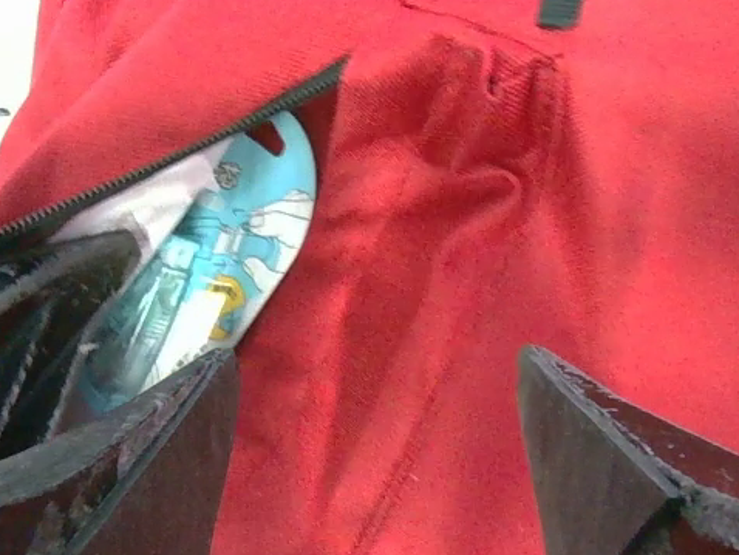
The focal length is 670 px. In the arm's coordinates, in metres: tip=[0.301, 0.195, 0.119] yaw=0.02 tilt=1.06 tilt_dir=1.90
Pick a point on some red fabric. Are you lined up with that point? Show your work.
Red fabric: pixel (688, 192)
Going straight down, the gripper lands at: (443, 361)
Error right in the image ≈ 0.063 m
Error up in the image ≈ 0.041 m
Image right, in the arm's axes = (cos(yaw), sin(yaw)) = (cos(0.02), sin(0.02)) = (1.000, 0.020)
Image up, in the arm's axes = (-sin(yaw), cos(yaw)) = (-0.020, 1.000)
Move = error right × image right + error up × image up = 0.063 × (1.000, 0.020) + 0.041 × (-0.020, 1.000) = (0.062, 0.042) m
New position = tip + move = (0.301, 0.195) + (0.062, 0.042) = (0.363, 0.237) m
Distance to move = √(0.062² + 0.042²) = 0.075 m
Lined up (within 0.02 m)? 0.075 ≥ 0.02, so no
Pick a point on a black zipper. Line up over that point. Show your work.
Black zipper: pixel (320, 84)
Going straight down, the gripper lands at: (443, 361)
Error right in the image ≈ -0.015 m
Error up in the image ≈ 0.066 m
Image right, in the arm's axes = (cos(yaw), sin(yaw)) = (cos(0.02), sin(0.02)) = (1.000, 0.020)
Image up, in the arm's axes = (-sin(yaw), cos(yaw)) = (-0.020, 1.000)
Move = error right × image right + error up × image up = -0.015 × (1.000, 0.020) + 0.066 × (-0.020, 1.000) = (-0.016, 0.066) m
New position = tip + move = (0.301, 0.195) + (-0.016, 0.066) = (0.285, 0.261) m
Distance to move = √((-0.016)² + 0.066²) = 0.068 m
Already lined up (within 0.02 m)? 0.068 ≥ 0.02, so no
